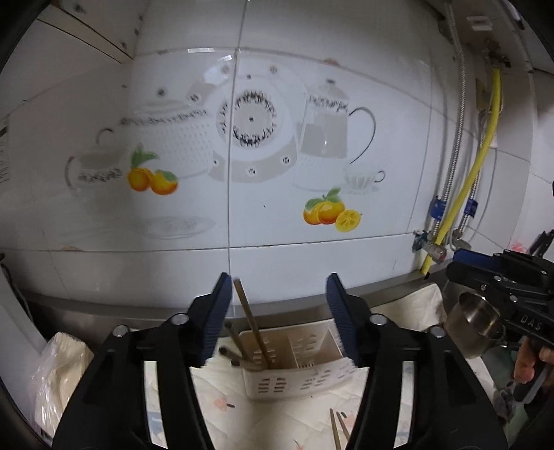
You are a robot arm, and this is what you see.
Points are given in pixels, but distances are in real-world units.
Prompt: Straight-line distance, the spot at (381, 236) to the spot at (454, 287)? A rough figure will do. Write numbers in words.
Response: forty centimetres

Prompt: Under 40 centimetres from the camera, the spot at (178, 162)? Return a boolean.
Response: true

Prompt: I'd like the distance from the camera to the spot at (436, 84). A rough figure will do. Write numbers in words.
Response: twenty-four centimetres

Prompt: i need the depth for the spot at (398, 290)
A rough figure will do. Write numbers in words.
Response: thirty-eight centimetres

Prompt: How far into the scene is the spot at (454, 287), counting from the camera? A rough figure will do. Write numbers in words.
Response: forty-five centimetres

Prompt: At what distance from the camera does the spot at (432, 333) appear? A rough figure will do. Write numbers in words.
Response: six centimetres

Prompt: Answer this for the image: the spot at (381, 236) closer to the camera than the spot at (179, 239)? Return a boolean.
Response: false

